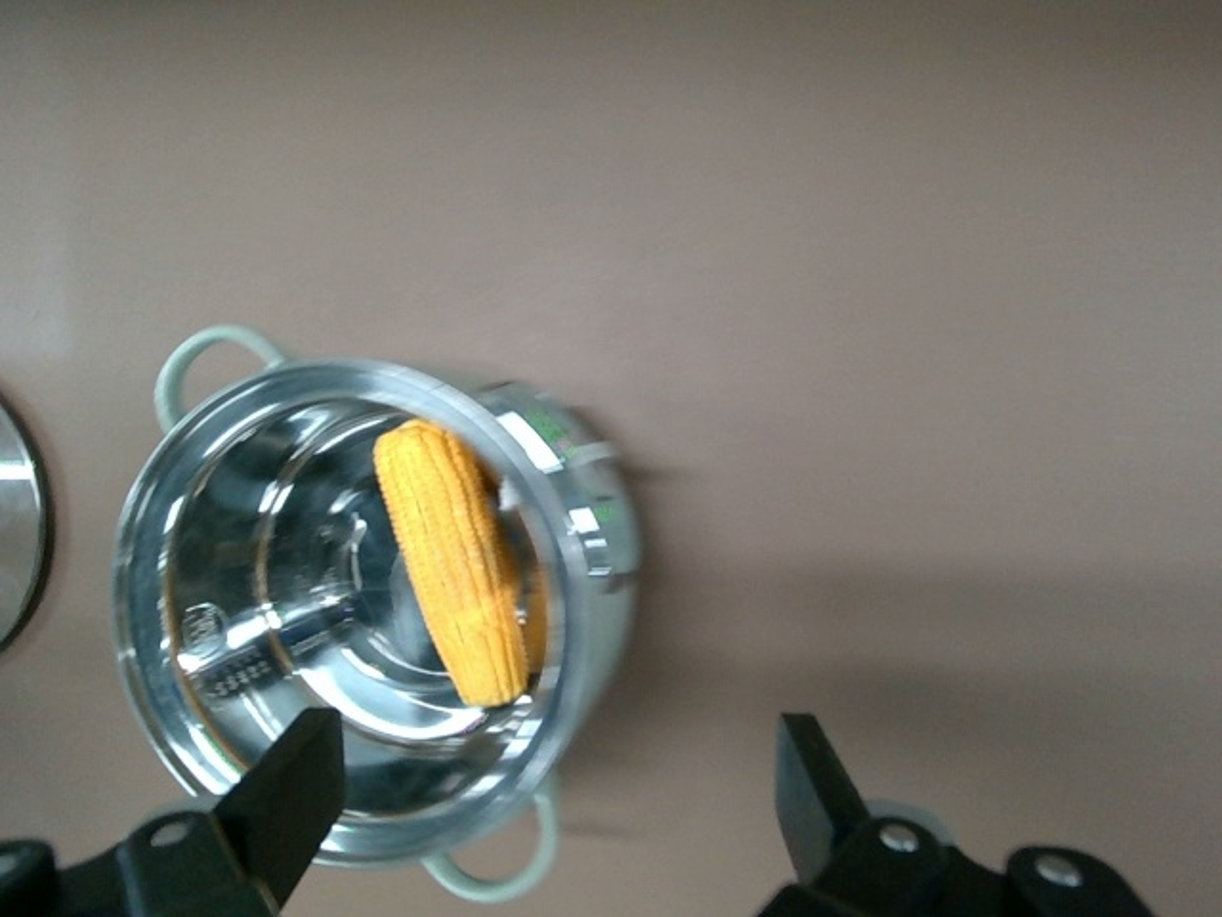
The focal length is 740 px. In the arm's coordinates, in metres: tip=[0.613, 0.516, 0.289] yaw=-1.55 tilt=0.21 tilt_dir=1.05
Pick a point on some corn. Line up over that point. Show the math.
Corn: at (453, 562)
Where the gripper would land: (680, 555)
Gap right in the image ≈ -0.103 m
Gap up in the image ≈ 0.009 m
Image right, in the arm's axes = (cos(yaw), sin(yaw)) = (cos(-1.55), sin(-1.55)) = (0.021, -1.000)
Image up, in the arm's axes = (-sin(yaw), cos(yaw)) = (1.000, 0.021)
Move = gap right × image right + gap up × image up = -0.103 × (0.021, -1.000) + 0.009 × (1.000, 0.021) = (0.007, 0.103) m
Target = tip + move = (0.613, 0.516) + (0.007, 0.103) = (0.620, 0.619) m
Distance to move = √(0.007² + 0.103²) = 0.103 m
Already lined up (within 0.02 m)? 0.103 ≥ 0.02, so no
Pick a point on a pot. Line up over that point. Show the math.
Pot: at (144, 575)
Where the gripper would land: (680, 555)
Gap right in the image ≈ -0.234 m
Gap up in the image ≈ 0.008 m (measured parallel to the ground, though from here the point appears below the landing spot)
Image right, in the arm's axes = (cos(yaw), sin(yaw)) = (cos(-1.55), sin(-1.55)) = (0.021, -1.000)
Image up, in the arm's axes = (-sin(yaw), cos(yaw)) = (1.000, 0.021)
Move = gap right × image right + gap up × image up = -0.234 × (0.021, -1.000) + 0.008 × (1.000, 0.021) = (0.003, 0.234) m
Target = tip + move = (0.613, 0.516) + (0.003, 0.234) = (0.616, 0.750) m
Distance to move = √(0.003² + 0.234²) = 0.234 m
Already lined up (within 0.02 m)? 0.234 ≥ 0.02, so no
